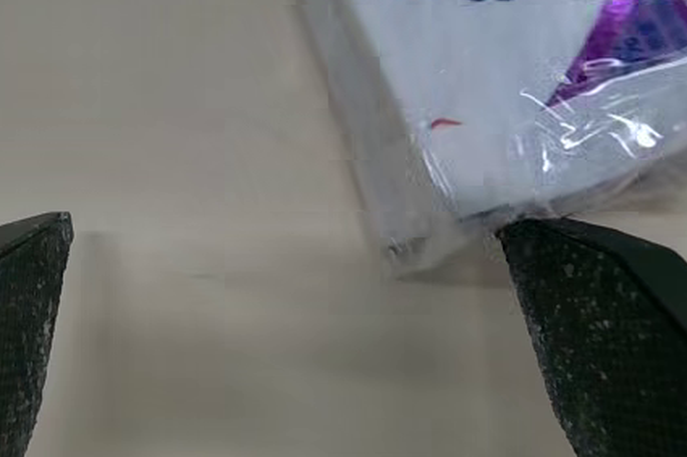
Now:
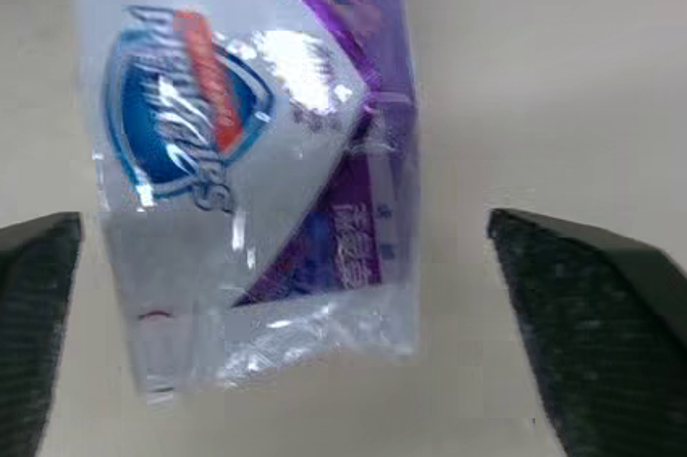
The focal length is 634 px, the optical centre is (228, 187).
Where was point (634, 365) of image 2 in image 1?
on the gripper
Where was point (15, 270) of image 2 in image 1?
on the gripper
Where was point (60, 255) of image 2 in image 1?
on the gripper
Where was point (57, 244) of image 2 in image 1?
on the gripper
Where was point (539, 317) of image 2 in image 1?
on the gripper
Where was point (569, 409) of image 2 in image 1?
on the gripper
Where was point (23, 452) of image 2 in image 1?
on the gripper
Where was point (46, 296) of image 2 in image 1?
on the gripper
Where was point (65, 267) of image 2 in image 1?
on the gripper
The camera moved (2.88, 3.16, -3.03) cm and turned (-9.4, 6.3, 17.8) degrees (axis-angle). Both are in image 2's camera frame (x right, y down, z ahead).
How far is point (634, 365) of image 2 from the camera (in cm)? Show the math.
Same point in image 1: it moves with the camera, so can't triangulate
Depth by eye ≈ 6.8 cm
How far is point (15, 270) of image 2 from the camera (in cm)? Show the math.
Same point in image 1: it moves with the camera, so can't triangulate
Depth by eye ≈ 7.4 cm
